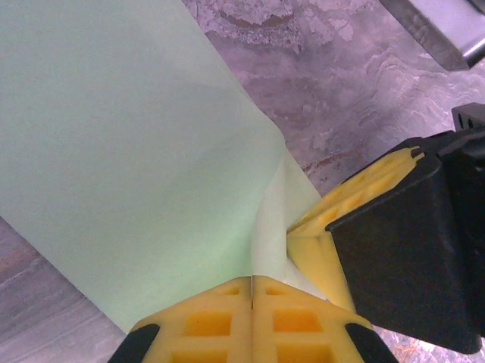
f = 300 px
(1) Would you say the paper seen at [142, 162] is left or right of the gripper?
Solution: Left
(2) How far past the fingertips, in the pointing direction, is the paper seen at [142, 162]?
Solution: 33 mm
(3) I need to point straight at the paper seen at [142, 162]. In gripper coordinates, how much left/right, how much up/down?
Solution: Left 40 mm, then up 31 mm
